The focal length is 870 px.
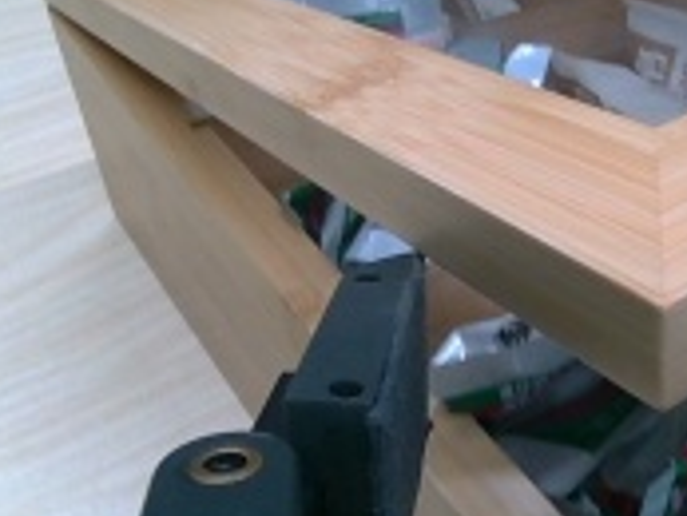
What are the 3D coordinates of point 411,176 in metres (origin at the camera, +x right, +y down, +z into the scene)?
(0.008, -0.009, 0.095)

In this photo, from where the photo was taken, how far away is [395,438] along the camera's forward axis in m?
0.082

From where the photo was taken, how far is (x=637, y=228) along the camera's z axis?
77 millimetres

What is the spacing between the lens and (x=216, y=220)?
18.1cm

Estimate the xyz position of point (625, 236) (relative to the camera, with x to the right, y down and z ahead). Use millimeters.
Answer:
(26, -2, 77)

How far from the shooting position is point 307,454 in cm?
7.7

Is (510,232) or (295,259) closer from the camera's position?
(510,232)

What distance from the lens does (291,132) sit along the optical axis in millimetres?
131

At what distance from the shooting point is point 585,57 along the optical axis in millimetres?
235

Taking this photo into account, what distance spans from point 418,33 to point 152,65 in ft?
0.241

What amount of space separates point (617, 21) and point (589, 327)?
0.608 feet

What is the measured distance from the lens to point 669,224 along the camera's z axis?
7.7cm

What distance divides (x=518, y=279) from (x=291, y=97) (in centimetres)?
5.4

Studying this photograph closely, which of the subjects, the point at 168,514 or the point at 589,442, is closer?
the point at 168,514

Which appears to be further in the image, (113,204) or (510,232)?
(113,204)

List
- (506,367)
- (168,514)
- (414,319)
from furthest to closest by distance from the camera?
(506,367)
(414,319)
(168,514)

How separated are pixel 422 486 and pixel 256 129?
65 millimetres

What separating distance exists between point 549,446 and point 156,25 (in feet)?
0.379

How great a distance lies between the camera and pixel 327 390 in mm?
78

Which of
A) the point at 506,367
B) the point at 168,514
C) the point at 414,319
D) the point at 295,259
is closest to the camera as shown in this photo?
the point at 168,514

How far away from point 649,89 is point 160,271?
14.9 centimetres

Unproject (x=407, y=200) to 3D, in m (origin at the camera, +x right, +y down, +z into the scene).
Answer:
(0.008, -0.006, 0.098)

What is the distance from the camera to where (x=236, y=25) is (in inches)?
6.89
